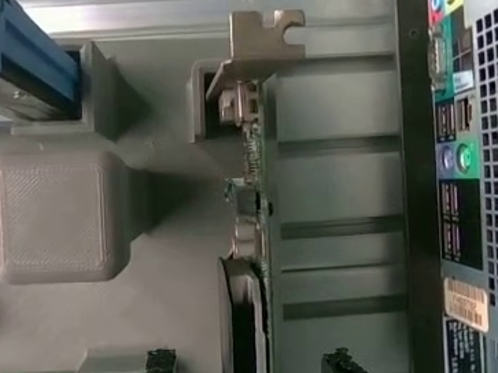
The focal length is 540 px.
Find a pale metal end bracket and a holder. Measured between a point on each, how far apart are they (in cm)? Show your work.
Pale metal end bracket: at (255, 51), depth ≈ 13.6 cm
Holder: at (56, 215), depth ≈ 11.6 cm
Offset across the image ≈ 6.0 cm
Depth offset = 13.6 - 11.6 = 2.0 cm
Distance = √(offset across the image² + depth offset²) = √(6.0² + 2.0²) = 6.3 cm
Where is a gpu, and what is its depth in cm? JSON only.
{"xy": [249, 279], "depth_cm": 18.7}
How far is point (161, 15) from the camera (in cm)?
26.0
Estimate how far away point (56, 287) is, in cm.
25.5
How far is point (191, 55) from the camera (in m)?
0.255
